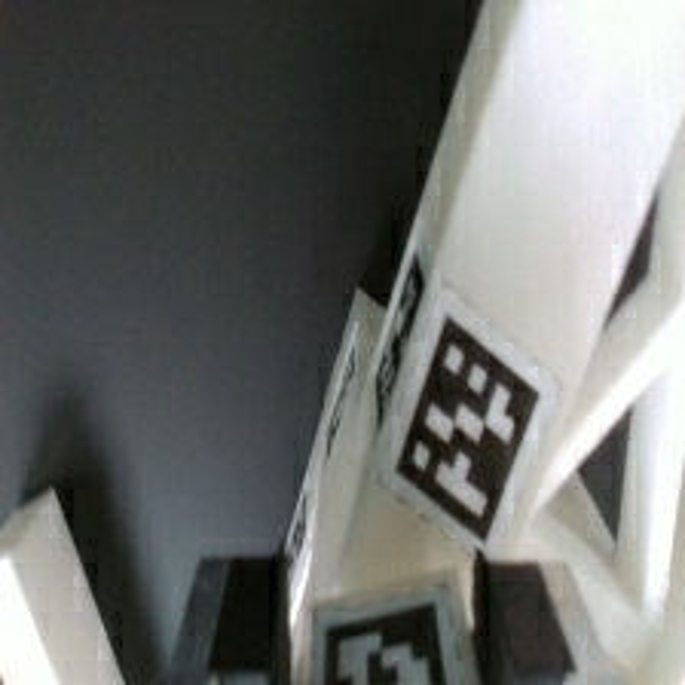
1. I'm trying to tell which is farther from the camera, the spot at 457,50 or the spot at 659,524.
the spot at 457,50
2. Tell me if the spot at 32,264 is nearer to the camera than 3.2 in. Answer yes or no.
no
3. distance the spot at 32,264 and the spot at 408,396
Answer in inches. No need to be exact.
approx. 7 in
